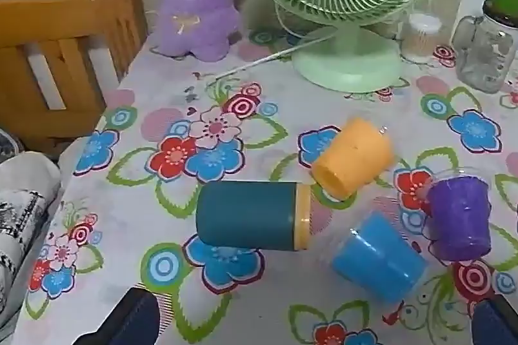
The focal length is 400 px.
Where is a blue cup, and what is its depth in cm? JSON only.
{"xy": [375, 258], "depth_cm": 33.6}
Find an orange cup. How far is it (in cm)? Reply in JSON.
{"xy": [360, 153], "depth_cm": 41.6}
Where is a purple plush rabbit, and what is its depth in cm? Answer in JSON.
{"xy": [199, 17], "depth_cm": 55.0}
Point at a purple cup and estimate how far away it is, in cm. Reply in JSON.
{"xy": [457, 197], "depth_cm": 37.8}
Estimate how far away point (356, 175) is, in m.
0.417
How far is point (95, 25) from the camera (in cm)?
60.0
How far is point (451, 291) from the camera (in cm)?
37.8
